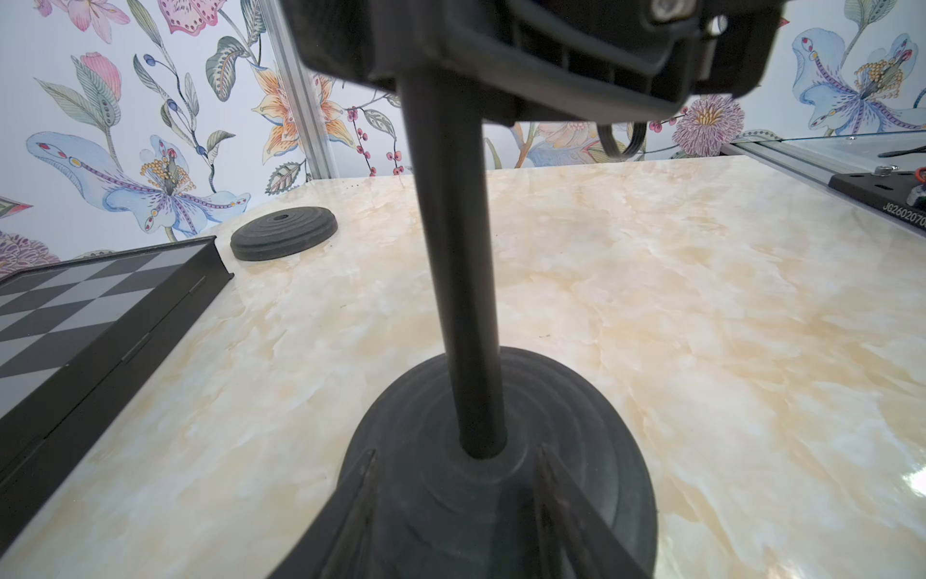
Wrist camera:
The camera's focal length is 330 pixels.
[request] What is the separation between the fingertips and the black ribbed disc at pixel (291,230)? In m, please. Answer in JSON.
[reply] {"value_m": 0.319}
